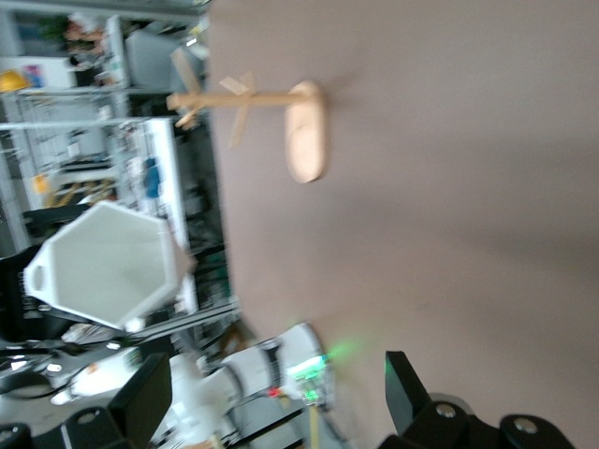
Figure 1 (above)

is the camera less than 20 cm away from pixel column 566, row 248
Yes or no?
No

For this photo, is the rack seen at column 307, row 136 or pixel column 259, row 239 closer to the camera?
rack seen at column 307, row 136

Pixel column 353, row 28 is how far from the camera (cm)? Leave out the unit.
64.0

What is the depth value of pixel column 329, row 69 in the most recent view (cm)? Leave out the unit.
72.0

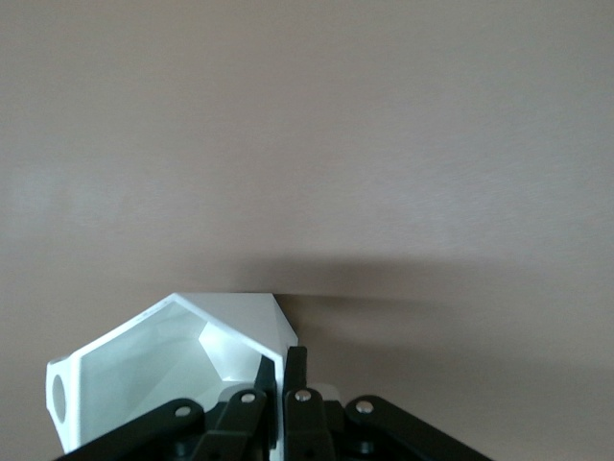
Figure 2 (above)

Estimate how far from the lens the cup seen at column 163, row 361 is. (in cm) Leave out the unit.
17.8

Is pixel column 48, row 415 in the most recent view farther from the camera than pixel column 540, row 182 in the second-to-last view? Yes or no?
No

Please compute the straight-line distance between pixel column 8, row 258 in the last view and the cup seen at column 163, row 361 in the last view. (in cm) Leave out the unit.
21.9

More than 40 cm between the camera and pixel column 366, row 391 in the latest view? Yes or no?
No

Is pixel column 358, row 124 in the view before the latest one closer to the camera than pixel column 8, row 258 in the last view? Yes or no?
No

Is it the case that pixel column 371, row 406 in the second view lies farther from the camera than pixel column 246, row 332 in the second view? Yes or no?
No

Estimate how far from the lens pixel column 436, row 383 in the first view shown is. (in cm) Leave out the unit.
61.8

